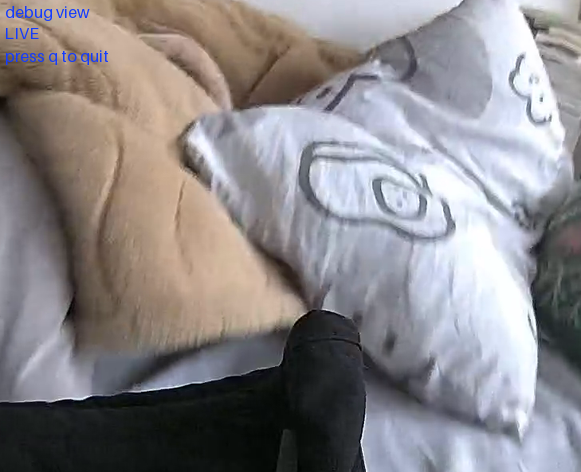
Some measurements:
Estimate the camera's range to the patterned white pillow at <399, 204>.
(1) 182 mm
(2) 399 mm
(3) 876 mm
2
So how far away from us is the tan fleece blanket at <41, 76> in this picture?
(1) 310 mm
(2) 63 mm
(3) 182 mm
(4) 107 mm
1
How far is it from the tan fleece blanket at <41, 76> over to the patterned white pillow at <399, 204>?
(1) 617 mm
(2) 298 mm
2
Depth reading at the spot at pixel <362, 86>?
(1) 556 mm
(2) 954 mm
1
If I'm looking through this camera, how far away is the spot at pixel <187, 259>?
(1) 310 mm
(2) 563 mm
1
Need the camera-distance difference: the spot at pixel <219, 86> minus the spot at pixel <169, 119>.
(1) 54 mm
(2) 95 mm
2
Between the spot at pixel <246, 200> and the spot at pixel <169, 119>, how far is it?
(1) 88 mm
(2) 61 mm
1
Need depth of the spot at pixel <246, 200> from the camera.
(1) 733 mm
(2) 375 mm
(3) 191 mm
2
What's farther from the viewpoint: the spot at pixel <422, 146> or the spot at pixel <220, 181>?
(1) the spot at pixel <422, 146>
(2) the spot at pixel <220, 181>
1
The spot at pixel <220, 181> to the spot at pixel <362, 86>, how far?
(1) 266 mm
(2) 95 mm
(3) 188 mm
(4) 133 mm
1
